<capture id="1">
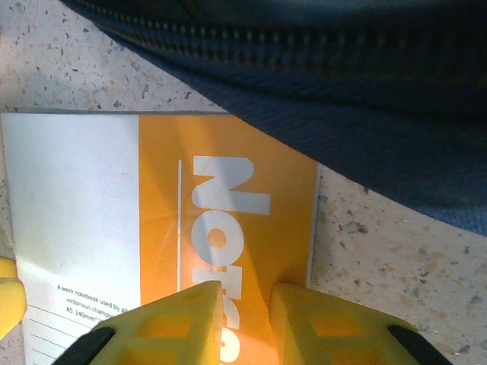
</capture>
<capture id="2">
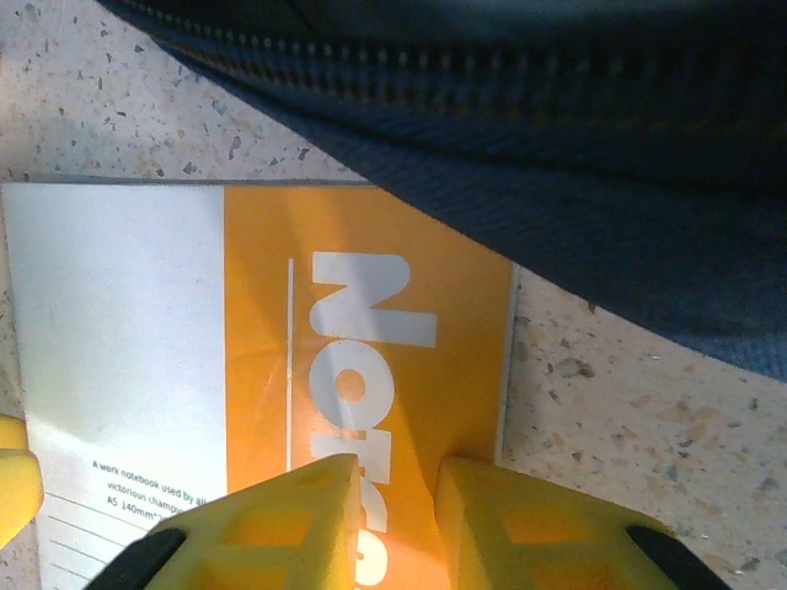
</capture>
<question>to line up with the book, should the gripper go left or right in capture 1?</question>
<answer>left</answer>
